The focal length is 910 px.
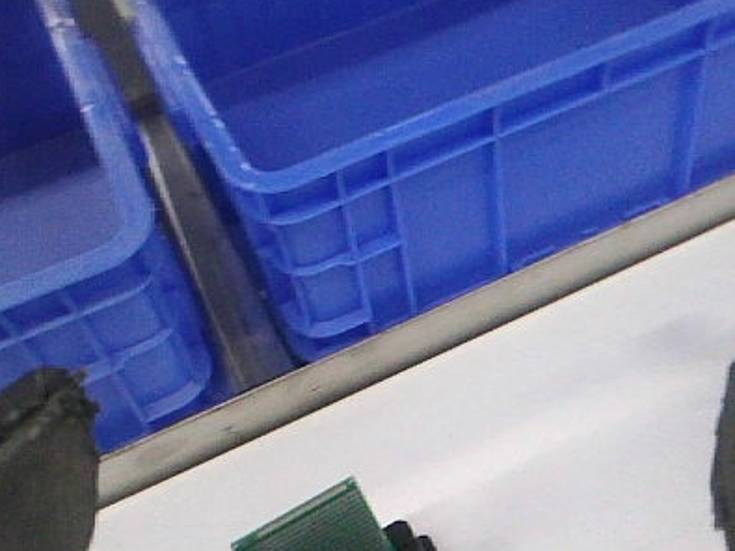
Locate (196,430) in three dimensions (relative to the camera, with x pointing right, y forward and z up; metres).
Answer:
(-0.099, 0.542, -0.090)

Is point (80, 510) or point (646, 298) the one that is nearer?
point (80, 510)

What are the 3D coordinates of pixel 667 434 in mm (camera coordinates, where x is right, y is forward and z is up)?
(166, 508, -88)

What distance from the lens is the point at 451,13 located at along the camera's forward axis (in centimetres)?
76.8

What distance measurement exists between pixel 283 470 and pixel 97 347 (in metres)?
0.137

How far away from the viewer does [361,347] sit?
55.5 centimetres

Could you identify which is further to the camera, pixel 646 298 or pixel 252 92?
pixel 252 92

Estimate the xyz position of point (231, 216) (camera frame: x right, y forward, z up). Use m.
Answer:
(-0.094, 0.631, 0.041)

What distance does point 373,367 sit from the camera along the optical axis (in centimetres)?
57.1

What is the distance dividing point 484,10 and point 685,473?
438 mm

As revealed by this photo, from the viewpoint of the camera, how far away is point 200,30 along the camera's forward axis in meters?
0.707

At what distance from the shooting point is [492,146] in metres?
0.492

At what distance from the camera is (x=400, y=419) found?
1.810 ft

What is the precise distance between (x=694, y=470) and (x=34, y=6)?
52.2 centimetres

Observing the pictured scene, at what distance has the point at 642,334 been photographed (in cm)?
56.3

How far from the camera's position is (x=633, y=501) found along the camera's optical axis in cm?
48.4

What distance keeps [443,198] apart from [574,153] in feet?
0.285

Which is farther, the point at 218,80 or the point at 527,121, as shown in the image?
the point at 218,80

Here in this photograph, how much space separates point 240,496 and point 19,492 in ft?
1.510

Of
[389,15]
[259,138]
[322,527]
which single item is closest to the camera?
[322,527]

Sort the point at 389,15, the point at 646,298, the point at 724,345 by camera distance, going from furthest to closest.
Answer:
the point at 389,15 > the point at 646,298 > the point at 724,345

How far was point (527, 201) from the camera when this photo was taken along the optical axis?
0.544 m

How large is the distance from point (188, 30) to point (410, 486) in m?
0.394
